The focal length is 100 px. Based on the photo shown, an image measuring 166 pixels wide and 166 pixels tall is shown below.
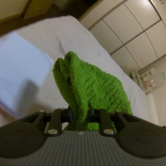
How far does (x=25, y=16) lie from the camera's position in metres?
1.195

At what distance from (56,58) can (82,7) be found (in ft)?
11.130

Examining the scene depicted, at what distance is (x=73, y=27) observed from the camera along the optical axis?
68.1cm

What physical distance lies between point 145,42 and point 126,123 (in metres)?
2.507

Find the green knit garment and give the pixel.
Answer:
(93,88)

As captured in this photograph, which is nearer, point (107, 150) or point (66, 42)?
point (107, 150)

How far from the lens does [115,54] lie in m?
2.246

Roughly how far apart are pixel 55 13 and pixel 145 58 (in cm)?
277.1

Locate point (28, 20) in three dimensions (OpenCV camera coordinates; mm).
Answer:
(-1050, -1212, 1308)

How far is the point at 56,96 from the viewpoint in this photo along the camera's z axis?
0.332 m

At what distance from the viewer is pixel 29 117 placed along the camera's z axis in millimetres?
75

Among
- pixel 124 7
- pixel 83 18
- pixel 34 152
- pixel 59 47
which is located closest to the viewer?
pixel 34 152

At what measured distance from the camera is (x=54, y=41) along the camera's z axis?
448 millimetres

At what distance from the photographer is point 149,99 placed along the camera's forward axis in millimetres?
1507

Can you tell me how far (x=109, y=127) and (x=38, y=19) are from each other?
2213 millimetres

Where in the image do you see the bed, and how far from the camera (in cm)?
[69, 32], 61.2 cm

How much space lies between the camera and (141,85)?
193.0cm

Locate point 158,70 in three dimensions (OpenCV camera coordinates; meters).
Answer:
(1.990, -0.312, 1.889)

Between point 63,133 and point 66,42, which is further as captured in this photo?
point 66,42
